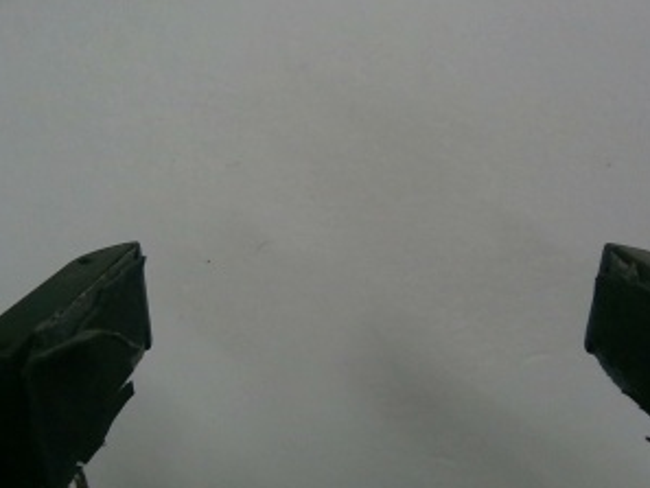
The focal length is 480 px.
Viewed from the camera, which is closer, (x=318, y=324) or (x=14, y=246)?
(x=318, y=324)

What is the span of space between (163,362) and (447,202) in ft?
0.374

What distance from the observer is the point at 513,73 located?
200 millimetres

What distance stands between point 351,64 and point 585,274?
12.7 cm

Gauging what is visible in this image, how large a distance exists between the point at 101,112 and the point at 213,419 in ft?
0.459

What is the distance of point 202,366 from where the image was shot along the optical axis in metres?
0.155

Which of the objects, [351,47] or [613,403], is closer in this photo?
[613,403]

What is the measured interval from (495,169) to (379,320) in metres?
0.074

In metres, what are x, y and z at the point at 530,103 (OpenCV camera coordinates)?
(0.083, -0.057, 0.193)

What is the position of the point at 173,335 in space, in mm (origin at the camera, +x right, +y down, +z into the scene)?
(-51, 31, 160)

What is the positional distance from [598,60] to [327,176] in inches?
5.01

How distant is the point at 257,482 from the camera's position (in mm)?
139

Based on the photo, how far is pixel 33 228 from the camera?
0.181 meters

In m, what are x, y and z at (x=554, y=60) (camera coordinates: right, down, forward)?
(0.098, -0.078, 0.202)

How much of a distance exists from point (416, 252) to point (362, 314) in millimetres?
30

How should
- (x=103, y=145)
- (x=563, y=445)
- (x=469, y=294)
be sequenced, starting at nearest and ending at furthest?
(x=563, y=445) → (x=469, y=294) → (x=103, y=145)

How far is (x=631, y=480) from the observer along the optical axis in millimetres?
134

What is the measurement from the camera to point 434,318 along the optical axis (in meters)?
0.157

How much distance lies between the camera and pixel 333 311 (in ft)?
0.526

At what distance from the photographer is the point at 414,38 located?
8.37 inches

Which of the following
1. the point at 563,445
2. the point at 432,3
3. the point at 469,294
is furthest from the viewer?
the point at 432,3

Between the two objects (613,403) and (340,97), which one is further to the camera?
(340,97)

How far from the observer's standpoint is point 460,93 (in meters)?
0.197
